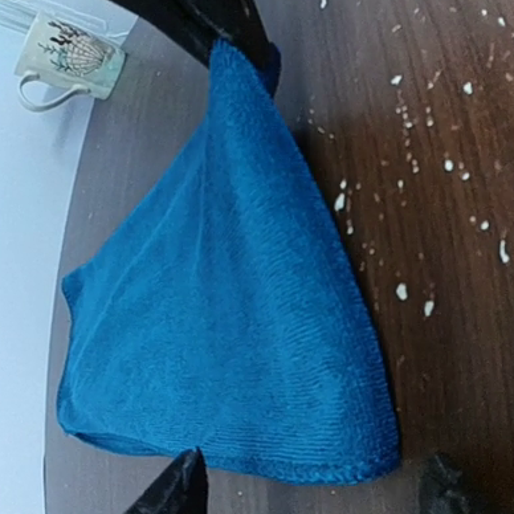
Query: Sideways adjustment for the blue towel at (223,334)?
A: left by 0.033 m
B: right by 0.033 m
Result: A
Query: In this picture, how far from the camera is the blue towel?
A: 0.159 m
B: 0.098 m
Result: A
